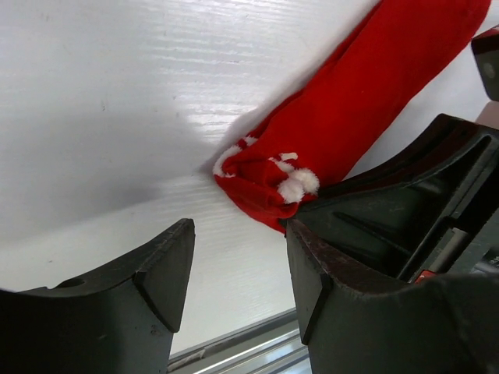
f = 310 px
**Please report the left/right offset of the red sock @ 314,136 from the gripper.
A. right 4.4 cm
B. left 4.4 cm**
A

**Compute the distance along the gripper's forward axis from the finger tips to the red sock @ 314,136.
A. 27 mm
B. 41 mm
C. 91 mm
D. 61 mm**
D

